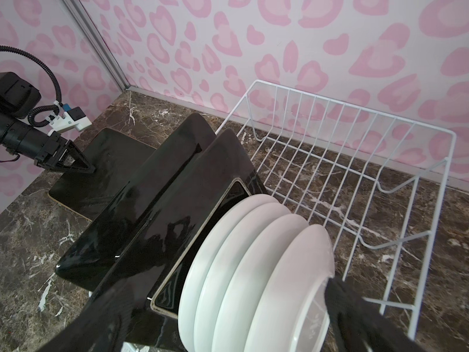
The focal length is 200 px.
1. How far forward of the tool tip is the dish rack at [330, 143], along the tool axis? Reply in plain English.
Roughly 14.7 in ahead of the tips.
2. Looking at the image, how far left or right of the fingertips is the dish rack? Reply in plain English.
About 9.1 in right, I think.
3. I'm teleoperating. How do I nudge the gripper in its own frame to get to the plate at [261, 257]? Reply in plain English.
Using the gripper's own axes, the move from the fingertips to the plate at [261, 257] is 1.2 in right, 2.3 in down and 2.9 in forward.
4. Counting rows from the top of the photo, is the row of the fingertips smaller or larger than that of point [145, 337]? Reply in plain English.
The row number is smaller for the fingertips.
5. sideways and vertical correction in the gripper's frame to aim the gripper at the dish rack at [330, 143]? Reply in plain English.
The gripper should go 9.1 in right and 1.9 in down.
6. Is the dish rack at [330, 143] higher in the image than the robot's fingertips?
Yes.
